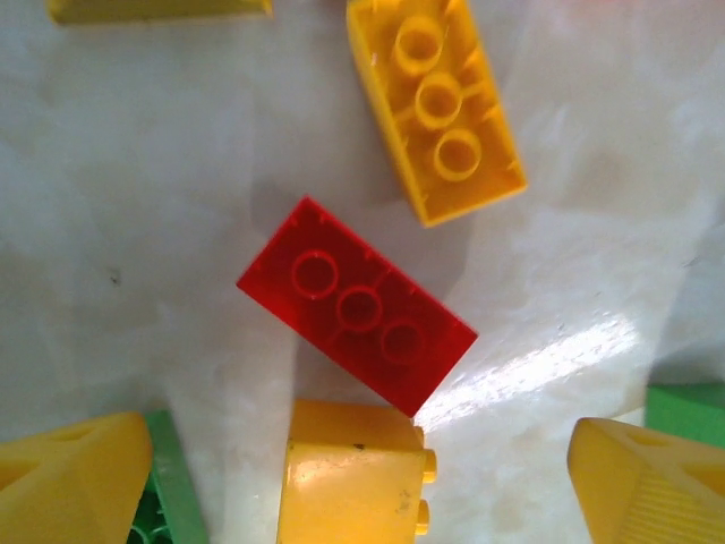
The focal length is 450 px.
Which of the red lego at pixel 357,307 or point 619,249 is the shorter distance from the camera?
red lego at pixel 357,307

What is the depth value of the table at pixel 137,170 (centimetres)? Digits only.
13.9

what's the real distance the table at pixel 137,170 to the red lego at pixel 357,307
Use centimetres. Digits only.
8.2

Which of these two is further from the camera: point 637,227, point 404,313?
point 637,227

Tell me the distance from the viewpoint to point 190,200. Use centimetres. Digits only.
14.1

Find the distance between point 407,65 and the camera. Use centimetres. Digits only.
12.2

How far is point 471,74 away from point 637,227 (centimetres)? Digits only.
8.1

What's farther from the viewpoint: point 672,62 or point 471,74?
point 672,62

